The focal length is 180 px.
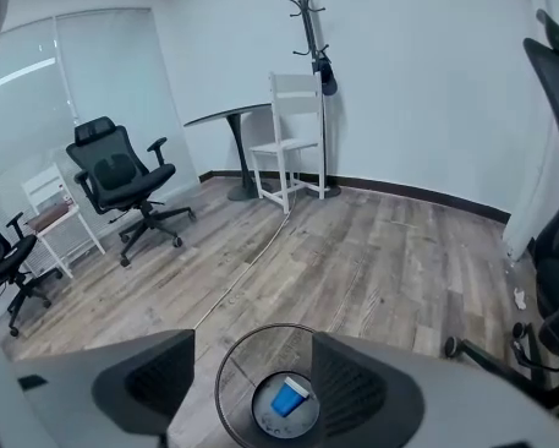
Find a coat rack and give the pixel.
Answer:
(310,7)

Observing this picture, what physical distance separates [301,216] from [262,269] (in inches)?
20.80

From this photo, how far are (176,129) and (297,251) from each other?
236.7cm

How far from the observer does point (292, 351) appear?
0.489 meters

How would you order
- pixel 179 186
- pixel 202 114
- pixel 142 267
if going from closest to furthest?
pixel 142 267, pixel 202 114, pixel 179 186

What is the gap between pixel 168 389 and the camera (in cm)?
5.1

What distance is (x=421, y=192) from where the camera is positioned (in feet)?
4.076

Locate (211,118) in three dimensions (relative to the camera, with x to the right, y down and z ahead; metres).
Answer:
(-0.428, -0.704, 1.068)

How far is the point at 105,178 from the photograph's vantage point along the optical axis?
100.9cm

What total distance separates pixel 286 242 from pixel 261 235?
0.578ft

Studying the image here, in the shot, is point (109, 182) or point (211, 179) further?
point (211, 179)

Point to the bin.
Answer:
[235, 394]

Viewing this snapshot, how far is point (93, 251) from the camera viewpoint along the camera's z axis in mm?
1115

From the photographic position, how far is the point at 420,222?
1029mm

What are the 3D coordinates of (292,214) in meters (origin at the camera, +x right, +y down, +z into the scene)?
(0.092, -0.063, 1.250)

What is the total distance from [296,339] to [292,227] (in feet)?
2.259

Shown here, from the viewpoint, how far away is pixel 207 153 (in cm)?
232.8

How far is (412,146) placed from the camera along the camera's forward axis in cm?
114.2

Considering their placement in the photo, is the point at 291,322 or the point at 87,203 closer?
the point at 291,322
